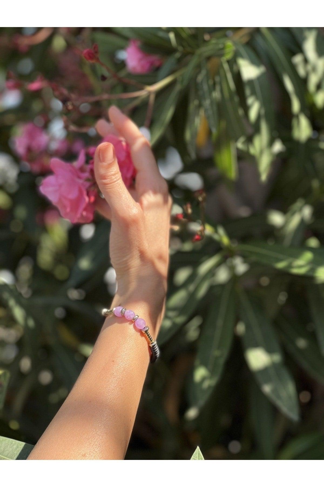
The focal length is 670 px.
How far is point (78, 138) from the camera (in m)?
0.941
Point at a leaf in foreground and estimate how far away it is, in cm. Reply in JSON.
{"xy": [213, 344], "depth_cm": 72.5}
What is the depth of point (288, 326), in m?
0.814
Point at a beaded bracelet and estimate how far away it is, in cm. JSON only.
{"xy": [138, 325], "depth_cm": 48.7}
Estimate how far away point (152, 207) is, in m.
0.539
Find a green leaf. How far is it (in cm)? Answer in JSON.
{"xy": [258, 107], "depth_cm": 68.3}
